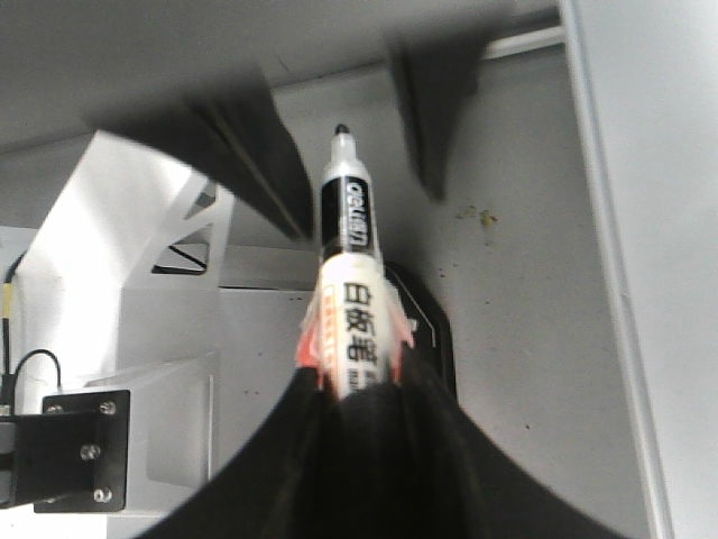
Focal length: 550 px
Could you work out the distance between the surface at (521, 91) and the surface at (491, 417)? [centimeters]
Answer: I'd say 63.8 cm.
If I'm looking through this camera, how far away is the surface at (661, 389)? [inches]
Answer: 13.1 in from the camera.
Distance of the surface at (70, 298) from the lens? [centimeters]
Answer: Roughly 50.7 cm from the viewpoint.
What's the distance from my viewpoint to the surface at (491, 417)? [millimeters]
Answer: Roughly 1000 mm from the viewpoint.
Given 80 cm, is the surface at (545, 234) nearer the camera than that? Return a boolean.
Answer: false
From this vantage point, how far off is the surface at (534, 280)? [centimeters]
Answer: Close to 102.8 cm.
